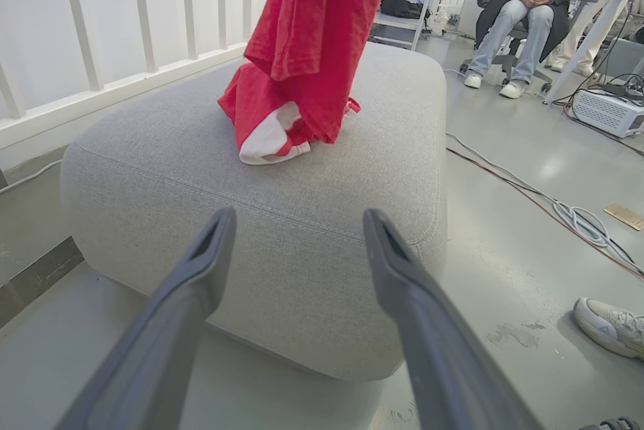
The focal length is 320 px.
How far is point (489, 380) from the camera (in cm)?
5.5
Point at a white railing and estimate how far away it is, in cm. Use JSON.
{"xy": [0, 126], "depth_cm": 56.1}
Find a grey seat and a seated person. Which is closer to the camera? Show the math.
Grey seat: at (262, 172), depth ≈ 37.3 cm
Seated person: at (524, 8), depth ≈ 181.9 cm
Depths: 37.3 < 181.9
Closer: grey seat
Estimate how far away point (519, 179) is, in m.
1.128
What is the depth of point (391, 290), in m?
0.082
